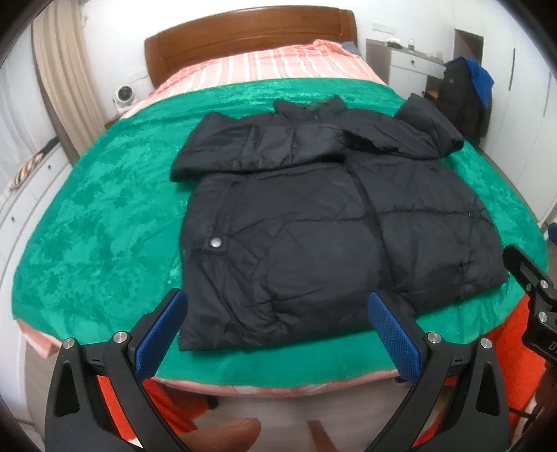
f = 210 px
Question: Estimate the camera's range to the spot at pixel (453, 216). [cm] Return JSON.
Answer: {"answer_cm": 24.5}

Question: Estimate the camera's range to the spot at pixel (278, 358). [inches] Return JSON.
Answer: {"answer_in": 8.0}

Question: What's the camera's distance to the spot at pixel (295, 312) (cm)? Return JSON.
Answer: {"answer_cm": 20.2}

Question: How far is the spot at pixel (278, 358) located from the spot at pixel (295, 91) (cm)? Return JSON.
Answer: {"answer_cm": 89.5}

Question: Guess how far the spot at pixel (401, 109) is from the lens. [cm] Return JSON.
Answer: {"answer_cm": 40.1}

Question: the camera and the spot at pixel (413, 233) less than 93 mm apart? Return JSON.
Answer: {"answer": false}

